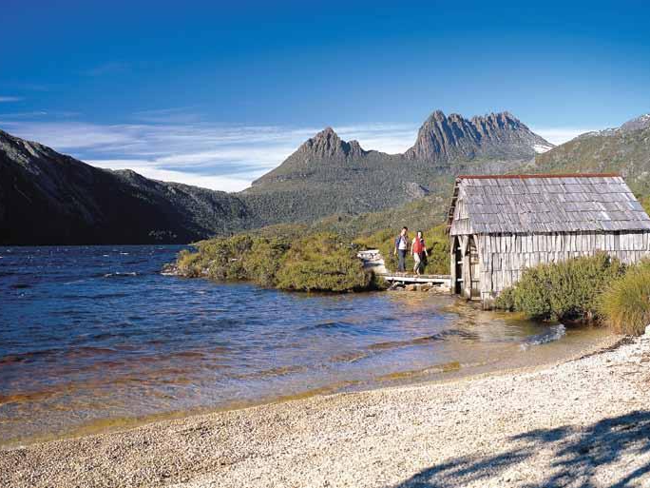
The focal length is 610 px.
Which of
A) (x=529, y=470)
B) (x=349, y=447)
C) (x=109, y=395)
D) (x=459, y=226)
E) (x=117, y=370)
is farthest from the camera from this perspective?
(x=459, y=226)

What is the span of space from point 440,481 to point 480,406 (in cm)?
285

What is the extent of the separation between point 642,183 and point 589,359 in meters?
55.4

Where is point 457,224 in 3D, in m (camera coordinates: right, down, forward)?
(4.60, -0.66, 21.14)

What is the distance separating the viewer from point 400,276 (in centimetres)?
2654

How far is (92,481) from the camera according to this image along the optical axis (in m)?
6.38

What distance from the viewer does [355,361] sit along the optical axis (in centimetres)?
1257

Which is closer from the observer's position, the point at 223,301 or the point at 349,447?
the point at 349,447

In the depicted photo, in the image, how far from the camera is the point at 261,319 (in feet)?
62.7

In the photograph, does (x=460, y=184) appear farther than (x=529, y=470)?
Yes

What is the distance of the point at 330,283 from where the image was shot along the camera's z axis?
26.2 meters

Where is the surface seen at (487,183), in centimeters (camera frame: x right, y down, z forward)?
(538, -202, 2021)

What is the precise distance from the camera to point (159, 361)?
13088 millimetres

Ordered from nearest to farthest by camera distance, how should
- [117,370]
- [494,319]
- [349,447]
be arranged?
[349,447] < [117,370] < [494,319]

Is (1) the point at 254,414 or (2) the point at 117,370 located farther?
(2) the point at 117,370

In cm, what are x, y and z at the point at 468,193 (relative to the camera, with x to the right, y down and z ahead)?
(462, -163, 1967)

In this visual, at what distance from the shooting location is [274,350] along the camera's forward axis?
1398 cm

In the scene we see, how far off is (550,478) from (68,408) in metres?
7.49

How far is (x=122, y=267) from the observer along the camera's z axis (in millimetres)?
49085

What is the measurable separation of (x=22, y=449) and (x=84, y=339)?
8.82m

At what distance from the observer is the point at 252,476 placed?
19.8 feet

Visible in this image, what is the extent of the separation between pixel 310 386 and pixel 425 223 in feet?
211

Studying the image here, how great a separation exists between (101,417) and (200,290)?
65.8ft
